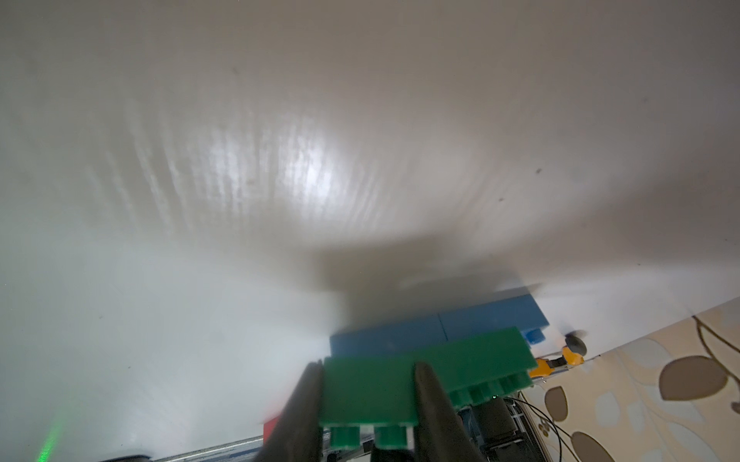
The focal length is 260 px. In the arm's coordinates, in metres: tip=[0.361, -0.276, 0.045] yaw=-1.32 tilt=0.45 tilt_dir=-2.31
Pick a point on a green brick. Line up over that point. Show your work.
Green brick: pixel (368, 390)
Going straight down, the gripper lands at: (352, 301)
Error right in the picture ~ -0.002 m
Error up in the picture ~ 0.013 m (measured in the arm's xy plane; from this camera angle, the point appears below the landing spot)
Picture right, in the arm's axes = (cos(yaw), sin(yaw)) = (cos(-1.32), sin(-1.32)) = (0.248, -0.969)
Picture up, in the arm's axes = (-sin(yaw), cos(yaw)) = (0.969, 0.248)
Move = error right * picture right + error up * picture up = -0.002 * (0.248, -0.969) + 0.013 * (0.969, 0.248) = (0.012, 0.005) m
Target = tip + move = (0.361, -0.276) + (0.012, 0.005) = (0.373, -0.271) m
Distance to move = sqrt(0.012**2 + 0.005**2) = 0.013 m
Lined up to begin with (within 0.02 m)? 0.013 < 0.02, so yes
